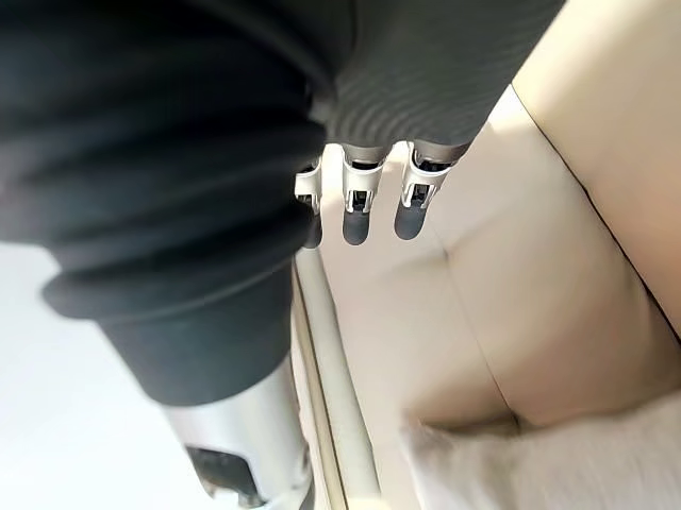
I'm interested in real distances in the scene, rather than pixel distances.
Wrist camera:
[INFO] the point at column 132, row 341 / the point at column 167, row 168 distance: 0.03 m
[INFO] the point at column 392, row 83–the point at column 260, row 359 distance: 0.06 m
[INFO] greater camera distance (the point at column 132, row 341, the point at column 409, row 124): the point at column 409, row 124
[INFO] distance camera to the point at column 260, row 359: 0.07 m
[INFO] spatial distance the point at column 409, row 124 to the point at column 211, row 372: 0.07 m
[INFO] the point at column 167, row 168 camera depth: 0.04 m
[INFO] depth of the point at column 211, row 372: 0.06 m
